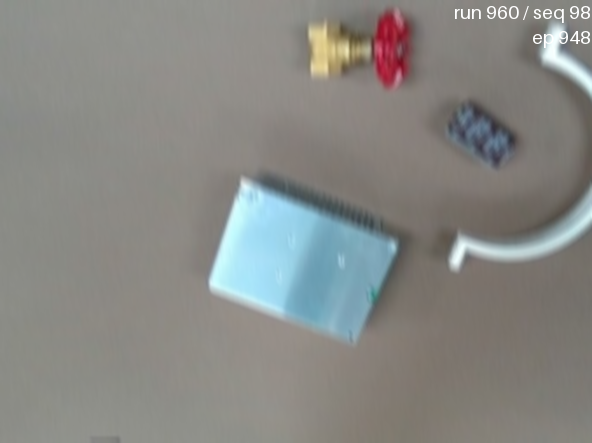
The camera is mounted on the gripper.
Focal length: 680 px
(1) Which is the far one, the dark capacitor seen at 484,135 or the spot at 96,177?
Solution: the spot at 96,177
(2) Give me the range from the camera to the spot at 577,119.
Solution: 19.5 in
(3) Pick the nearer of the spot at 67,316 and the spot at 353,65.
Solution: the spot at 353,65
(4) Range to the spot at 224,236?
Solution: 21.3 in
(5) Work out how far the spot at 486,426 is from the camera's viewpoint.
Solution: 23.9 in
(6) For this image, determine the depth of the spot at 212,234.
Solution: 23.0 in
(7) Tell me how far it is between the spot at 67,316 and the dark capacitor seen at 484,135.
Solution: 16.0 in
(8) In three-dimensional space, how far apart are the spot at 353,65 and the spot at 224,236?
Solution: 6.5 in
